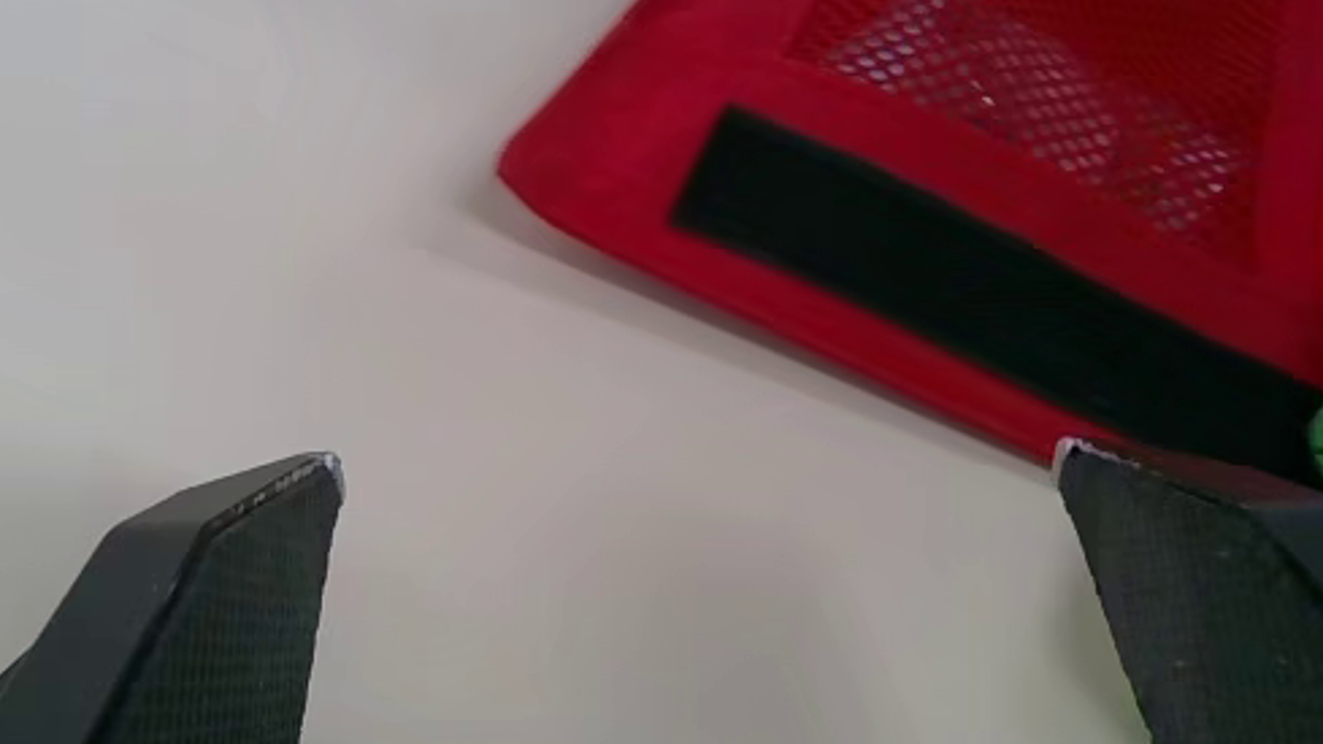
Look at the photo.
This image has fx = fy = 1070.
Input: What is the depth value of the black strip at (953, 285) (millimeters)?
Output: about 169 mm
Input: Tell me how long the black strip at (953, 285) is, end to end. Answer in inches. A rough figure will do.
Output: about 4 in
